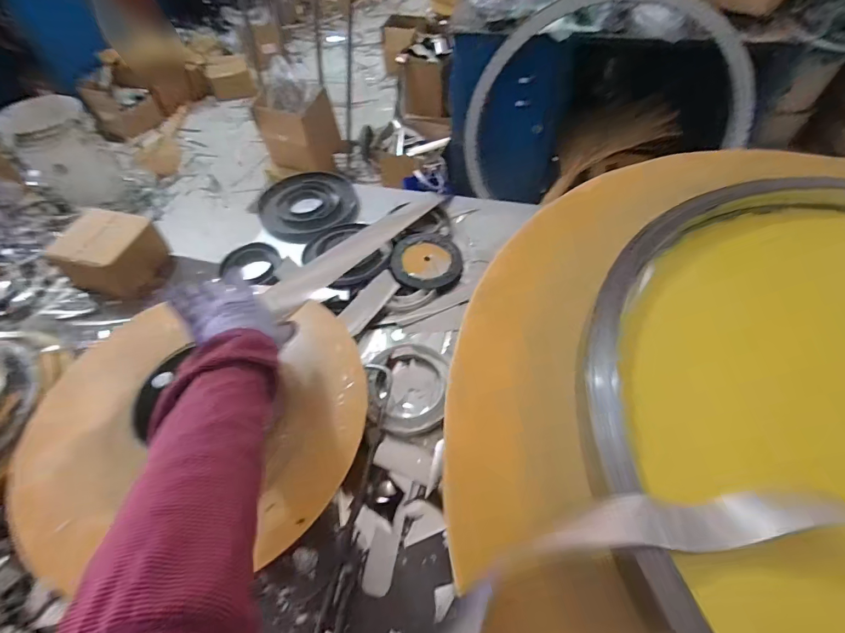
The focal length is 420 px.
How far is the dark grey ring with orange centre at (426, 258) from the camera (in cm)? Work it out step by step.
Opposite edges: (388, 262), (463, 263)
Physical span ~ 12.8 cm
Span in pixels = sqrt((463 - 388)**2 + (263 - 262)**2) = 75 px
Depth = focal length * physical span / span in pixels = 420 * 12.8 / 75 = 71.7 cm
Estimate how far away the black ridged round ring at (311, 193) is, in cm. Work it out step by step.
Opposite edges: (256, 207), (359, 207)
Physical span ~ 20.6 cm
Span in pixels = 359 - 256 = 103 px
Depth = focal length * physical span / span in pixels = 420 * 20.6 / 103 = 84.0 cm
